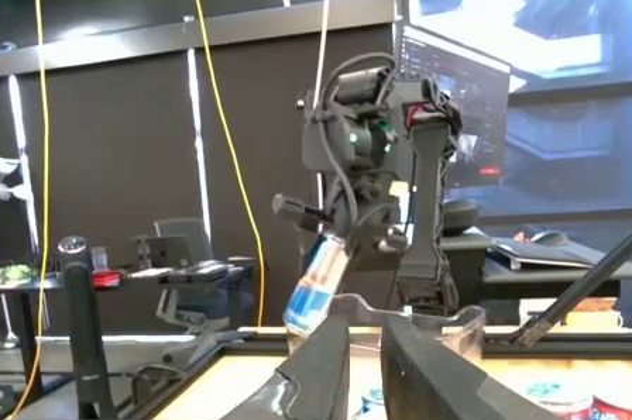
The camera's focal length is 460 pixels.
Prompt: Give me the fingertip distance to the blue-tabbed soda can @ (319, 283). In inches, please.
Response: Around 17.0 in

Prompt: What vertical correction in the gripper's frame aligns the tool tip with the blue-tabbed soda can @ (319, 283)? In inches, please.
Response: Down by 6.2 in

